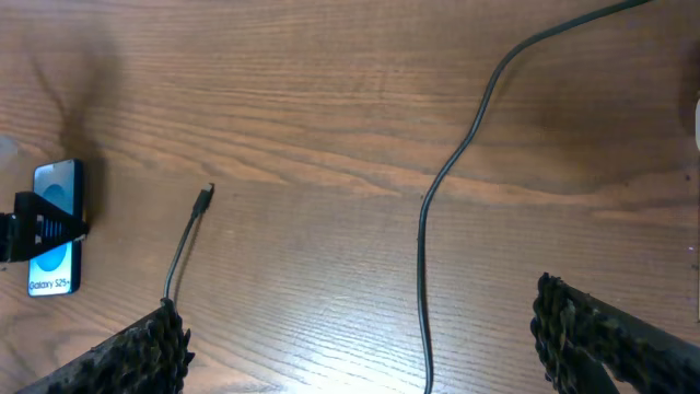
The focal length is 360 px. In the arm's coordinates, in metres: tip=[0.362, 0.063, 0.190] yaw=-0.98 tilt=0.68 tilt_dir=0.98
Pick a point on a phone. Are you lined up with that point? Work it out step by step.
Phone: pixel (55, 266)
Spot straight below the gripper: (421, 286)
Gap right in the picture ≈ -0.405 m
Gap up in the picture ≈ 0.014 m
Picture right, in the arm's axes = (cos(yaw), sin(yaw)) = (cos(-0.98), sin(-0.98)) = (0.557, -0.830)
Picture up, in the arm's axes = (-sin(yaw), cos(yaw)) = (0.830, 0.557)
Move = gap right × picture right + gap up × picture up = -0.405 × (0.557, -0.830) + 0.014 × (0.830, 0.557) = (-0.214, 0.344) m
New position = tip + move = (0.362, 0.063) + (-0.214, 0.344) = (0.148, 0.407) m
Distance to move = √((-0.214)² + 0.344²) = 0.405 m
Lined up (within 0.02 m)? 0.405 ≥ 0.02, so no
